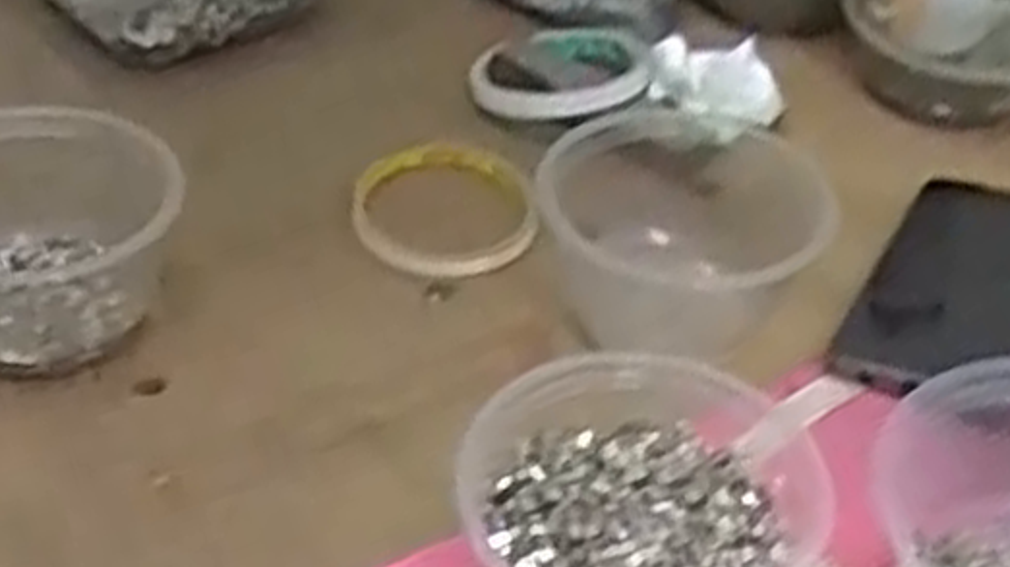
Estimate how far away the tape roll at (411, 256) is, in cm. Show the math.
Edge pixels: (349, 215), (537, 215)
Actual size ≈ 8.4 cm
Size in the image = 537 - 349 = 188 px
Focal length ≈ 1500 px
Depth = focal length × actual size / size in the image = 1500 × 8.4 / 188 = 67.0 cm
